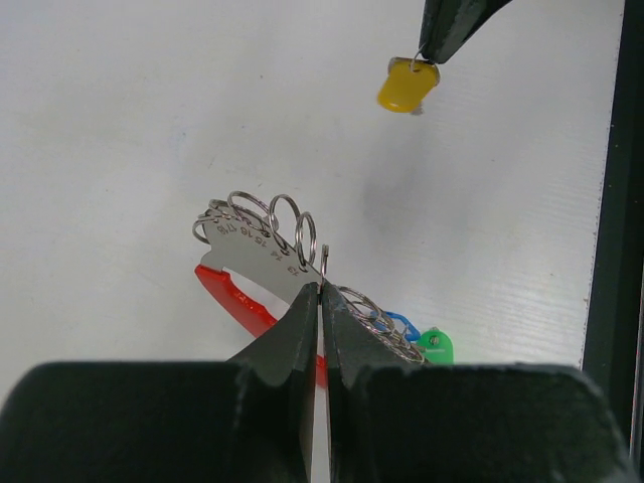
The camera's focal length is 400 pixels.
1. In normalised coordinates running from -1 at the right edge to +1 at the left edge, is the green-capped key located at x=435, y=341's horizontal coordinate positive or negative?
Negative.
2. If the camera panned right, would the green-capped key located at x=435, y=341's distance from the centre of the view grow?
No.
